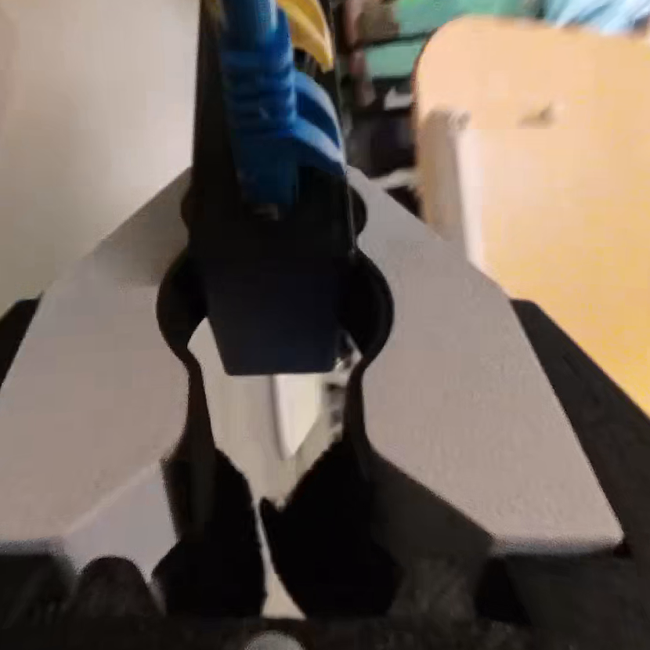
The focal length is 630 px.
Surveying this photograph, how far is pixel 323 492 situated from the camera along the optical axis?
0.123 m

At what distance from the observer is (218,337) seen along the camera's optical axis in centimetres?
11.2

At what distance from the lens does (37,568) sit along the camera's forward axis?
6.4 centimetres

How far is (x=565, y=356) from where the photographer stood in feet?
0.288

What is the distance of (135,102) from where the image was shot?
0.222 m

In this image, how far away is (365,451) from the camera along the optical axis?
0.246 ft

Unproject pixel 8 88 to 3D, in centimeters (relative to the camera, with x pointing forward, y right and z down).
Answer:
(14.6, -8.0, -6.0)

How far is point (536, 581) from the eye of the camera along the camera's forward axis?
0.214 ft

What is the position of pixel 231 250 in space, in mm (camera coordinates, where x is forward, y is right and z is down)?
(90, -14, -12)

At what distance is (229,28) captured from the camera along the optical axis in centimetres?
6.4

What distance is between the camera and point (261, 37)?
6.5 centimetres
